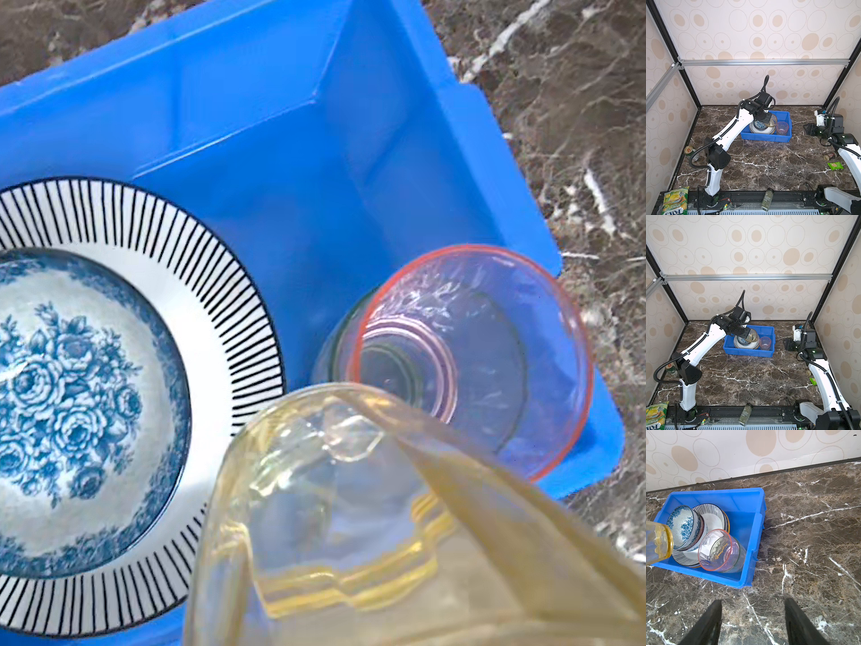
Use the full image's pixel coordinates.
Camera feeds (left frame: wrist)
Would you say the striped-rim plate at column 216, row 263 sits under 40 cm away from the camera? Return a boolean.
true
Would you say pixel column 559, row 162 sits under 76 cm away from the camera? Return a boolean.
true
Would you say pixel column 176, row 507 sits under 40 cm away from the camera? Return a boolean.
true
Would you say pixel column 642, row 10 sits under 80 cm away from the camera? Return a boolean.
true
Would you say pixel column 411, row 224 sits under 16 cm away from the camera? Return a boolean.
false
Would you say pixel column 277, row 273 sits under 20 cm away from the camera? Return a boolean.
false
